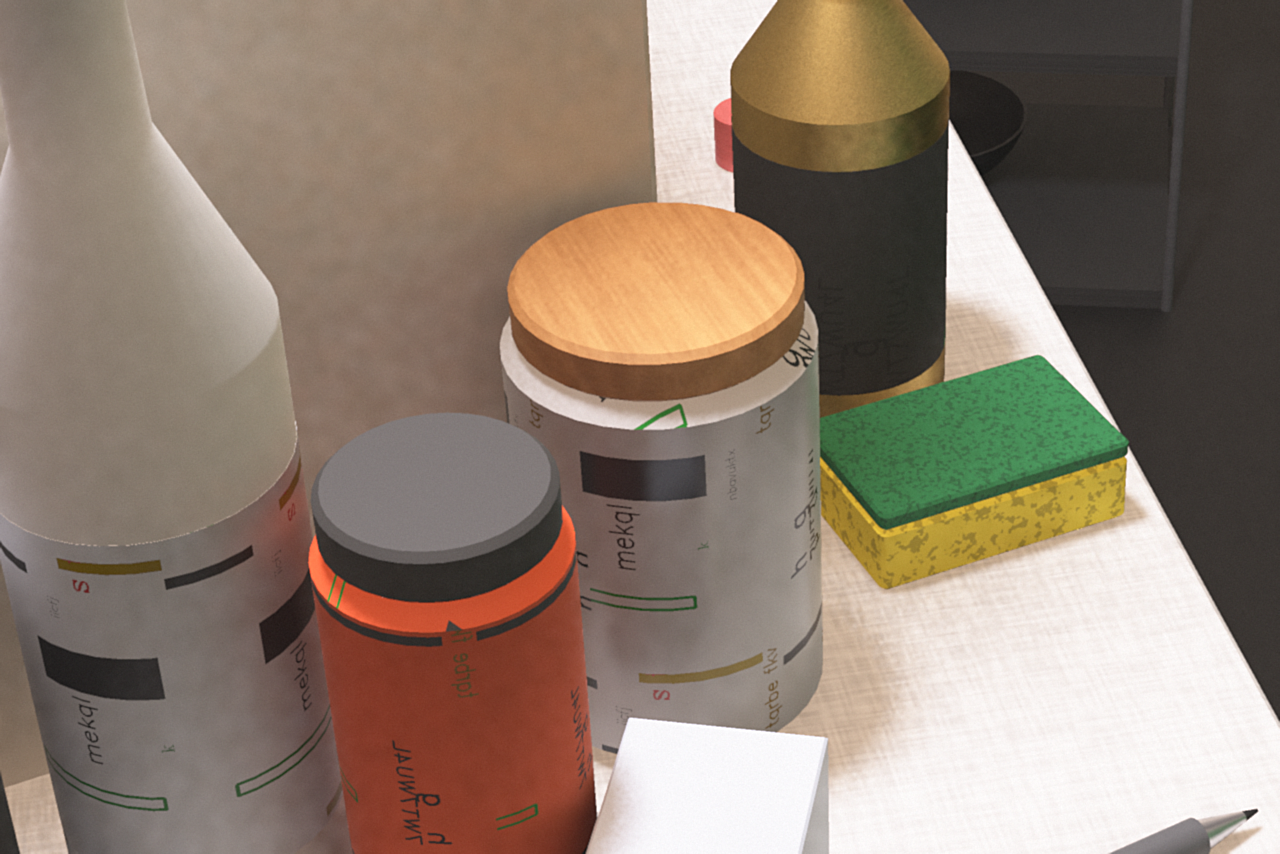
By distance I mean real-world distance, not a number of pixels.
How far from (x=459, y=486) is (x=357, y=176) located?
12.9 centimetres

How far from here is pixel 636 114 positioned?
782mm

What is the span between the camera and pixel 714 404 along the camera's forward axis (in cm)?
73.4

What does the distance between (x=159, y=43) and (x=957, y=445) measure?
0.957ft

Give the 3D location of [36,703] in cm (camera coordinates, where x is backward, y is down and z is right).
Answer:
(-70.8, 6.9, -15.1)

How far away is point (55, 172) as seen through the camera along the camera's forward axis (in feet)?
2.041

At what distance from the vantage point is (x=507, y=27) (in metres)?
0.750

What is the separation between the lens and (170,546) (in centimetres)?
65.7

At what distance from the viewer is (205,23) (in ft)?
2.338

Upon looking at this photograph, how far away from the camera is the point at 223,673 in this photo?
0.683 meters

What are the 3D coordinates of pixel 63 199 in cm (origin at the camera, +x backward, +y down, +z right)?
(-62.3, -5.0, -12.7)

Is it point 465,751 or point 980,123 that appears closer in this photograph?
point 465,751

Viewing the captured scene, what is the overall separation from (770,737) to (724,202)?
375mm

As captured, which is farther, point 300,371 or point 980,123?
point 980,123

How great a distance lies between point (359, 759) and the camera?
2.246 feet

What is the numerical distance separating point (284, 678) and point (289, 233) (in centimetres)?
12.8

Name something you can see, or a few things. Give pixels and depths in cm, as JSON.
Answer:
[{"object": "sponge", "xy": [968, 470], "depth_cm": 86.3}]

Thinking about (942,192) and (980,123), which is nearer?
(942,192)
